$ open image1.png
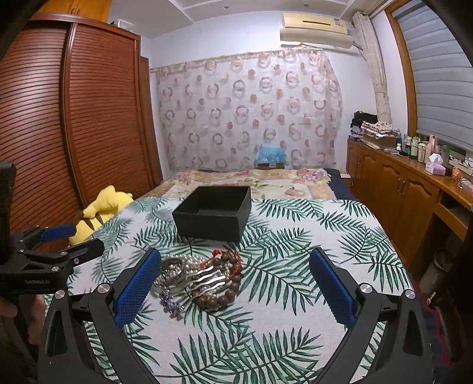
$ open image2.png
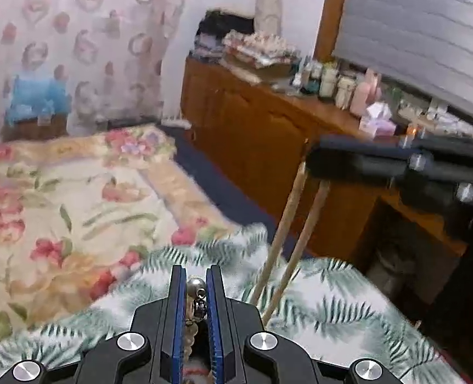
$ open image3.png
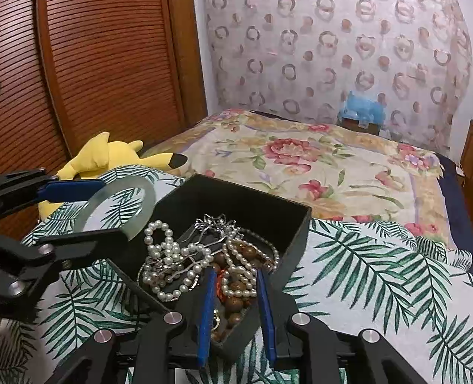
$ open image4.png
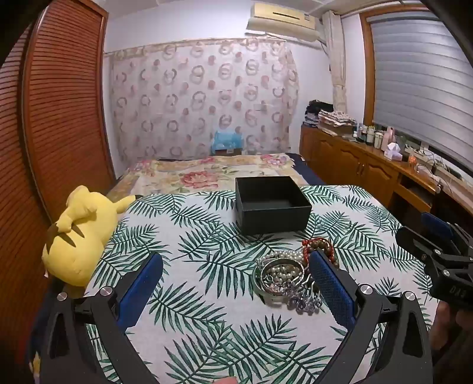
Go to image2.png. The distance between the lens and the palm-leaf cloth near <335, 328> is 40 cm.
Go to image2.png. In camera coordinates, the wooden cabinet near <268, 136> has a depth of 171 cm.
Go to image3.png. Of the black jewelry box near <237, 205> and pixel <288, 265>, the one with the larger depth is the black jewelry box near <237, 205>.
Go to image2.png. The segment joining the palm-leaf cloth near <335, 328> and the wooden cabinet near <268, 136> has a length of 138 cm.
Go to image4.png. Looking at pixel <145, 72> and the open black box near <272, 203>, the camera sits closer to the open black box near <272, 203>.
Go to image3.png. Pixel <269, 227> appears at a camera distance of 21 cm.
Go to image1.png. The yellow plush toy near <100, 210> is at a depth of 65 cm.
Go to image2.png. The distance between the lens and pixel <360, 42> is 168 cm.
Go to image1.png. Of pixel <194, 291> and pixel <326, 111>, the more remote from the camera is pixel <326, 111>.
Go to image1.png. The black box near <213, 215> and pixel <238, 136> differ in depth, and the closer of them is the black box near <213, 215>.
